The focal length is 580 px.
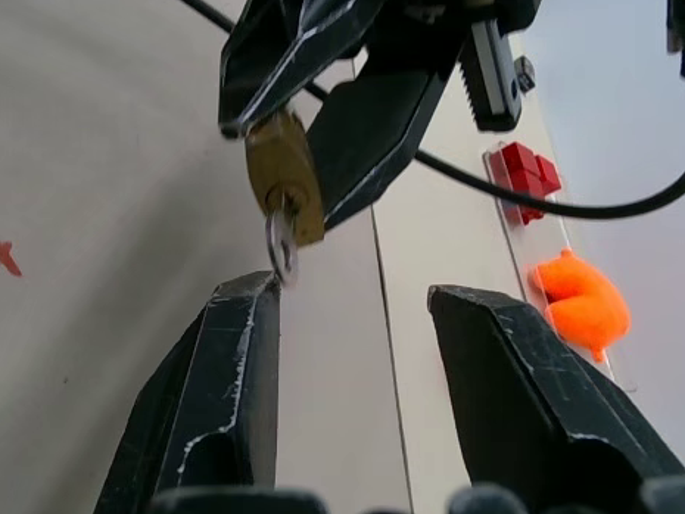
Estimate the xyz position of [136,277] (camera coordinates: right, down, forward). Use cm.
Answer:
(-8.5, 0.8, 23.5)

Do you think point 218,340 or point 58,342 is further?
point 58,342

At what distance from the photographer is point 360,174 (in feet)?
0.413

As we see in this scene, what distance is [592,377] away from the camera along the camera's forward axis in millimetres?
70

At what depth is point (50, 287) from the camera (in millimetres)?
208

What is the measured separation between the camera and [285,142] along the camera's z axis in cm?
9.7

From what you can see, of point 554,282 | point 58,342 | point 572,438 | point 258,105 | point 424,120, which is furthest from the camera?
point 554,282

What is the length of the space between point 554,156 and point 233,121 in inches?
27.12

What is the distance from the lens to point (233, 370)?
68mm

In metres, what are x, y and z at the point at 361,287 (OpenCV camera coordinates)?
(0.012, 0.019, 0.352)

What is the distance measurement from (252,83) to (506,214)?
0.489 m

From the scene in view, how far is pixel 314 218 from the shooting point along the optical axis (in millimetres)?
112

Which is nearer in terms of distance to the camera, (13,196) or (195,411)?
(195,411)

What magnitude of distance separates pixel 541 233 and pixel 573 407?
22.02 inches

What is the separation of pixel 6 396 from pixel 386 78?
154 millimetres

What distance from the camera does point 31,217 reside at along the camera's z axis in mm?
213

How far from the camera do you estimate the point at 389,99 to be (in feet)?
0.484
